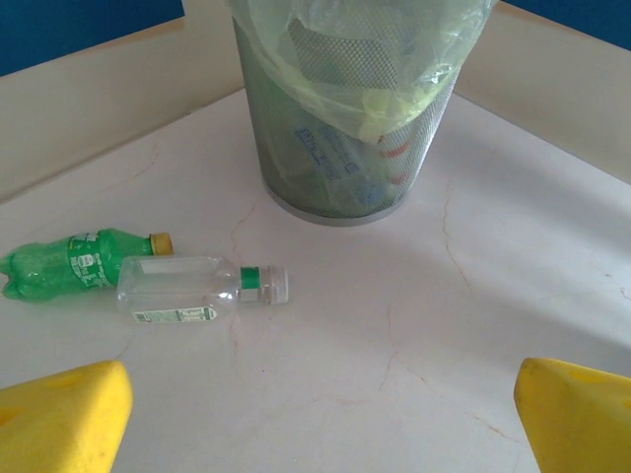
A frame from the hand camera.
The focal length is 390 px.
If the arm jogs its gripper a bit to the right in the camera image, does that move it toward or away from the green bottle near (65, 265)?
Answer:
Away from
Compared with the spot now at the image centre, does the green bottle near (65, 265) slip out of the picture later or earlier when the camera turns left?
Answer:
Later
